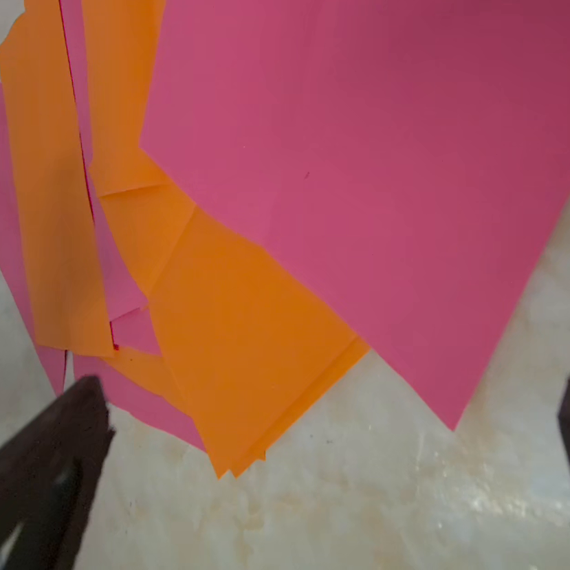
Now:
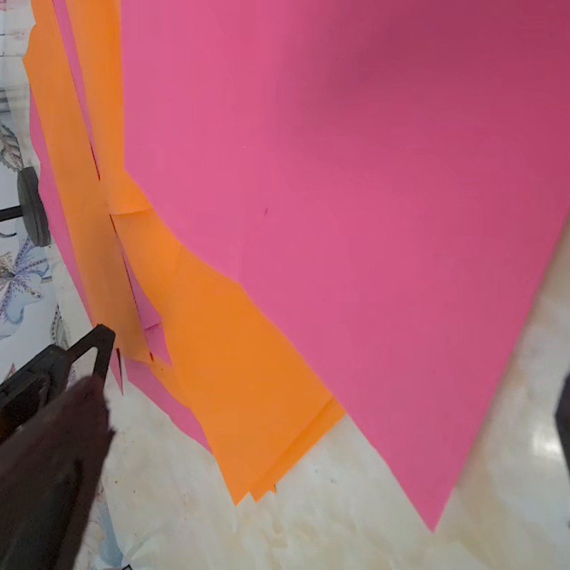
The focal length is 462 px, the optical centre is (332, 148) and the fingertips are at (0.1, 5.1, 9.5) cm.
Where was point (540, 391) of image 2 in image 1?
[535, 323]
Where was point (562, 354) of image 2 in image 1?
[554, 294]
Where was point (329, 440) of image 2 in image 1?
[330, 399]
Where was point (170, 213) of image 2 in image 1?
[191, 181]
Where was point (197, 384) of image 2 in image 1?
[187, 364]
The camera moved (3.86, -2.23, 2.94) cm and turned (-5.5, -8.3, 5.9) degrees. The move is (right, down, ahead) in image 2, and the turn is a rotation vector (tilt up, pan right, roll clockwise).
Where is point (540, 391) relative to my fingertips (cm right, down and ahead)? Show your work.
Match in image 1: (535, 323)
Lens distortion: small
Without the rotation = (535, 323) rotated by (5.5, 8.3, -5.9) degrees = (629, 260)
Parallax in y = 260 - 391 = -131 px
Pixels from centre = 260 - 148 = 112 px
Depth = (focal length × move down - pixels from centre × move ahead) / parallax = (462 × (-2.23) - 112 × 2.94) / (-131) = (-1030.26 - 329.28) / (-131) = -1359.54 / (-131) = 10.4 cm
Right of the camera ≈ 4.7 cm
Down from the camera ≈ 5.1 cm
Offset = (right, down, depth) - fingertips = (4.7, 5.1, 10.4) - (0.1, 5.1, 9.5) = (4.6, 0.0, 0.9) cm
Between the fingers? maybe
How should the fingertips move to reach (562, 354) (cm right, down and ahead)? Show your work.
Match in image 1: (554, 294)
Lens distortion: small
Without the rotation = (554, 294) rotated by (5.5, 8.3, -5.9) degrees = (649, 229)
Parallax in y = 229 - 354 = -125 px
Pixels from centre = 229 - 148 = 81 px
Depth = (focal length × move down - pixels from centre × move ahead) / parallax = (462 × (-2.23) - 81 × 2.94) / (-125) = (-1030.26 - 238.14) / (-125) = -1268.4 / (-125) = 10.1 cm
Right of the camera ≈ 5.0 cm
Down from the camera ≈ 4.3 cm
Offset = (right, down, depth) - fingertips = (5.0, 4.3, 10.1) - (0.1, 5.1, 9.5) = (4.9, -0.8, 0.6) cm
Between the fingers? no
